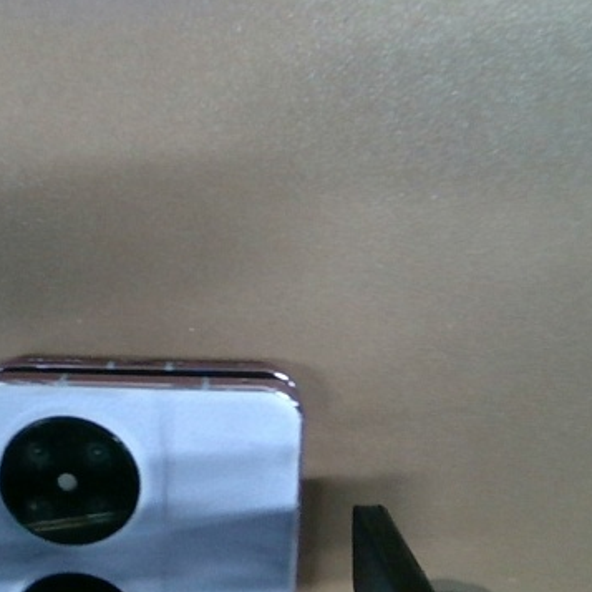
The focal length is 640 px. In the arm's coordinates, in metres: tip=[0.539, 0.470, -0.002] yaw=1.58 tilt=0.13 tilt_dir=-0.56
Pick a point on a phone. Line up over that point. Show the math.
Phone: at (145, 490)
Spot straight below the gripper: (164, 518)
Error right in the picture ≈ -0.001 m
Error up in the picture ≈ 0.022 m
Picture right, in the arm's axes = (cos(yaw), sin(yaw)) = (cos(1.58), sin(1.58)) = (-0.009, 1.000)
Picture up, in the arm's axes = (-sin(yaw), cos(yaw)) = (-1.000, -0.009)
Move = error right × picture right + error up × picture up = -0.001 × (-0.009, 1.000) + 0.022 × (-1.000, -0.009) = (-0.022, -0.001) m
Goal = tip + move = (0.539, 0.470) + (-0.022, -0.001) = (0.517, 0.469) m
Length of the move = √((-0.022)² + (-0.001)²) = 0.022 m
Lined up before moving (within 0.02 m)? 0.022 ≥ 0.02, so no
